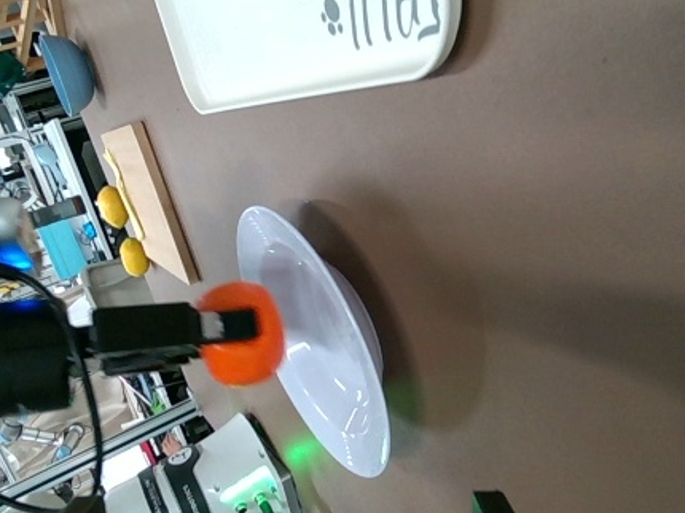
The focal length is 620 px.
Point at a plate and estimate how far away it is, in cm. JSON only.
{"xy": [330, 373], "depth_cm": 51.2}
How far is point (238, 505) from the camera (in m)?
0.874
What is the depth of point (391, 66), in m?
0.293
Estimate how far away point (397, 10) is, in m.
0.272
